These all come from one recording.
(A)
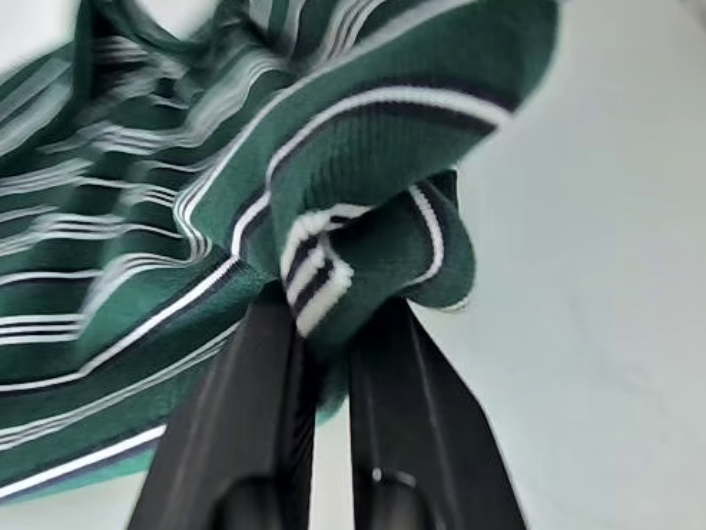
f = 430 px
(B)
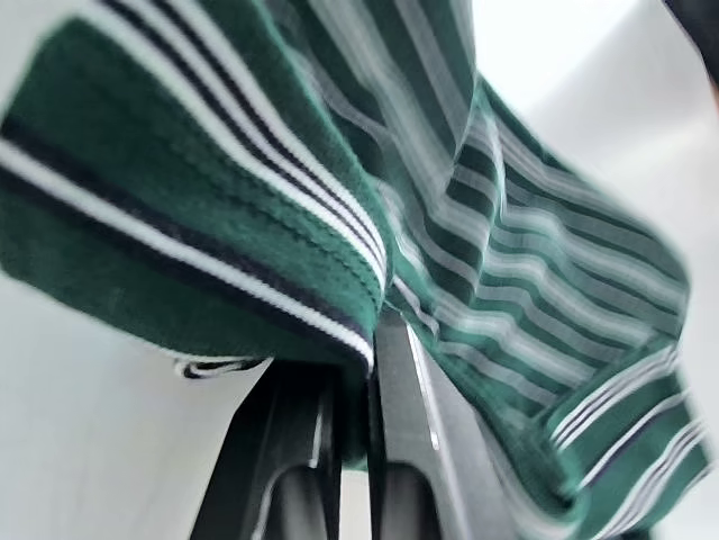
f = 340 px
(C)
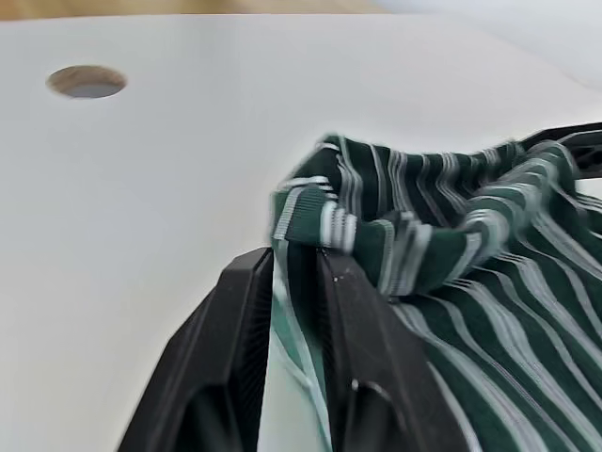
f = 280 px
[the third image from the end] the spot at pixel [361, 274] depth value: 6 cm
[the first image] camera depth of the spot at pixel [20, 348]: 16 cm
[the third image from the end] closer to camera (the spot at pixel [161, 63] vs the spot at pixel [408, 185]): The spot at pixel [408, 185]
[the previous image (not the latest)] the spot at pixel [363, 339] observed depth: 6 cm
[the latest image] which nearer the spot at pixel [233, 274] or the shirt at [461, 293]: The spot at pixel [233, 274]
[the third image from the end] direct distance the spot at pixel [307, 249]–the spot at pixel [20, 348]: 16 cm
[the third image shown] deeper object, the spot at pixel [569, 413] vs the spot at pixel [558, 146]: The spot at pixel [558, 146]
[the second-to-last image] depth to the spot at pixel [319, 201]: 6 cm
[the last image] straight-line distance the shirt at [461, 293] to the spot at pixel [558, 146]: 15 cm
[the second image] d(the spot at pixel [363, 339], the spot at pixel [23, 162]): 7 cm
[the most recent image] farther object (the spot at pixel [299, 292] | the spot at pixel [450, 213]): The spot at pixel [450, 213]
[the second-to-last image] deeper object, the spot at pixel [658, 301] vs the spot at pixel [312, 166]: The spot at pixel [658, 301]
